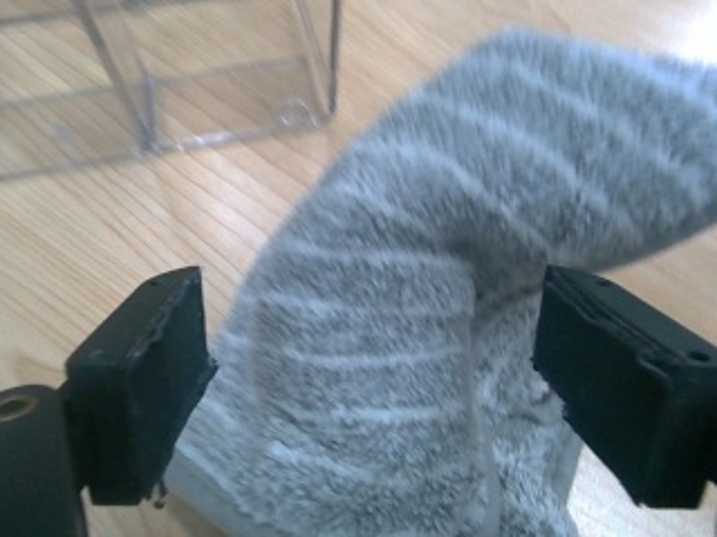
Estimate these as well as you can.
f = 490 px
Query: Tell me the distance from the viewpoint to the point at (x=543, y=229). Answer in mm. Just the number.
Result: 120
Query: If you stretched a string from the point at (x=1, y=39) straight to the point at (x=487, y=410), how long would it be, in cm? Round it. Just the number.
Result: 28
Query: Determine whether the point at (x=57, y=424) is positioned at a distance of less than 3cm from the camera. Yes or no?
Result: no
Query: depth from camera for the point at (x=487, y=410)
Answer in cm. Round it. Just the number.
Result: 15
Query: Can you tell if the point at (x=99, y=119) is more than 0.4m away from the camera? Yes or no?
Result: no
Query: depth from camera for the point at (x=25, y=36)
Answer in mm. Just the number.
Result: 230
